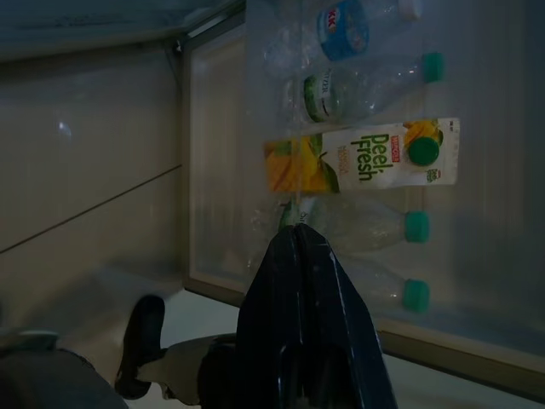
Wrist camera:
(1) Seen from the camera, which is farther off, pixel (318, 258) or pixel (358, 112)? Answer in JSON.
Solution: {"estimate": "pixel (358, 112)"}
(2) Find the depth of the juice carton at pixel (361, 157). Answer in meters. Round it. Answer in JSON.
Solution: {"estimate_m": 0.36}
